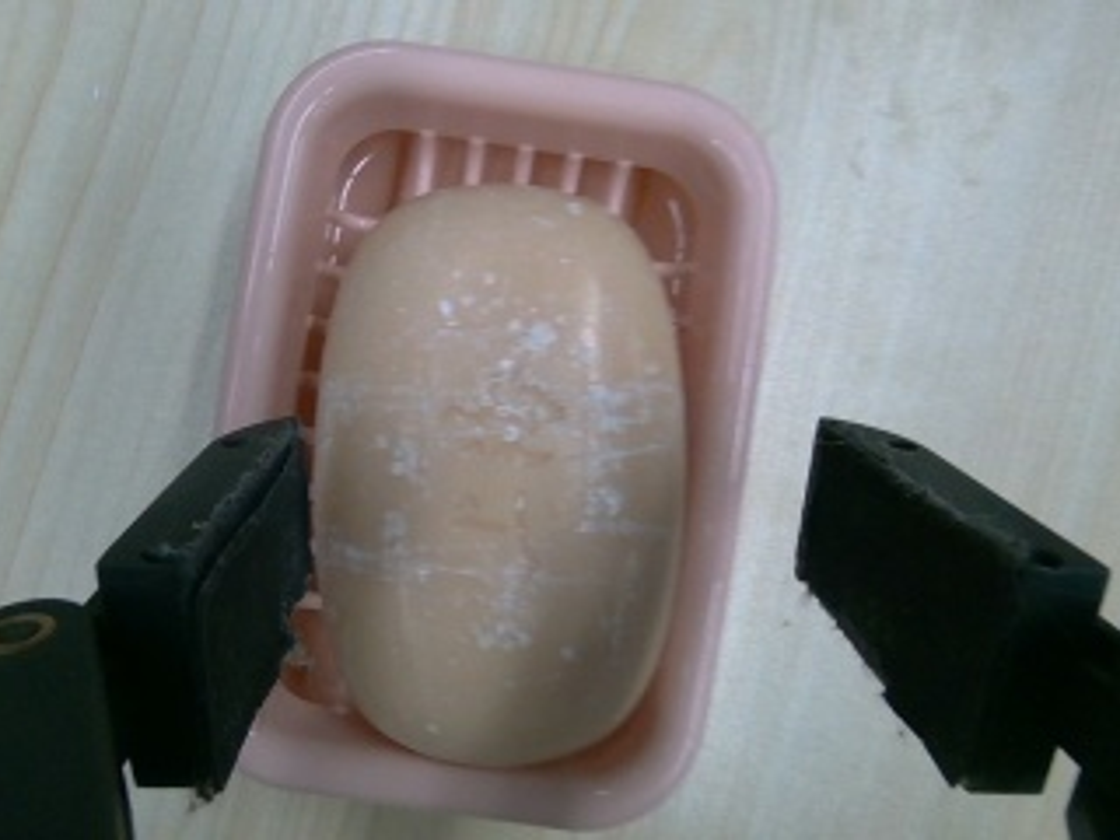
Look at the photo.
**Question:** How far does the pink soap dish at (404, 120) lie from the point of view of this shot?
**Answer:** approx. 13.2cm

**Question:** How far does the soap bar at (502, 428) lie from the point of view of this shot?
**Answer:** approx. 10.9cm

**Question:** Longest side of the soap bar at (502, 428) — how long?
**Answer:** approx. 8.9cm

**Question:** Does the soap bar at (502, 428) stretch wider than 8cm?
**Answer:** no

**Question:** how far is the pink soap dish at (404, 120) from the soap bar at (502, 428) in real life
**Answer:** approx. 6.0cm

